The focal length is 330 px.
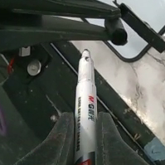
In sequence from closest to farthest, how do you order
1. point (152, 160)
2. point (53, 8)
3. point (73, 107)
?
point (53, 8), point (152, 160), point (73, 107)

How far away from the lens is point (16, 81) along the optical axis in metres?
0.609

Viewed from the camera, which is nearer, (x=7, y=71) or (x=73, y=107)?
(x=73, y=107)

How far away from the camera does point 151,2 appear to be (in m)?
0.488

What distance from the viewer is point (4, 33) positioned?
21.7 centimetres

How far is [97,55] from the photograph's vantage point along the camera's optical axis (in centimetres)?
52.8

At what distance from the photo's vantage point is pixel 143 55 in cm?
48.2

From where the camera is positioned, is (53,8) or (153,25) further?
(153,25)

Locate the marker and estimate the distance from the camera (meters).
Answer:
[82, 85], 0.158 meters

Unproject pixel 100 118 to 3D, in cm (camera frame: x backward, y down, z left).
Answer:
(-13.7, 1.5, -0.8)

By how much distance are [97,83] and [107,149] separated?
417 millimetres

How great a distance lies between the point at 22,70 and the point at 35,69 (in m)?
0.032

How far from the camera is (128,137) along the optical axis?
476 mm

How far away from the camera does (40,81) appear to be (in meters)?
0.580

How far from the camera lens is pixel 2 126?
60.9 cm

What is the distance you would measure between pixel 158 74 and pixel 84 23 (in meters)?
0.262

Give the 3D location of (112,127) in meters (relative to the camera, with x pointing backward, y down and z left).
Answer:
(-0.126, 0.017, -0.012)

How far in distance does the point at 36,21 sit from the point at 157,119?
283 mm
